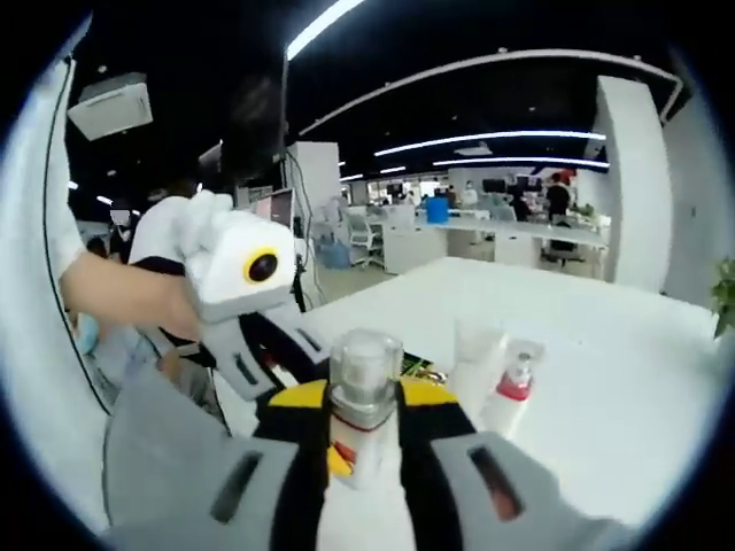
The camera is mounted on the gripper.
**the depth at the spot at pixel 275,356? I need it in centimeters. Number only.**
17.5

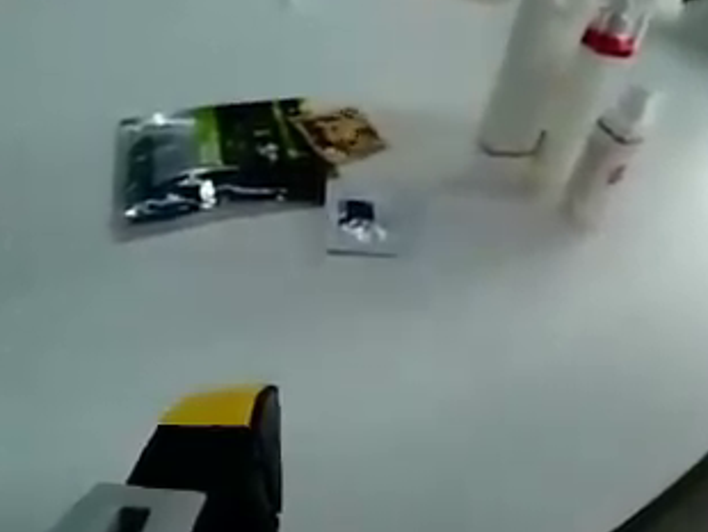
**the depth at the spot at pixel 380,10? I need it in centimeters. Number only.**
53.4

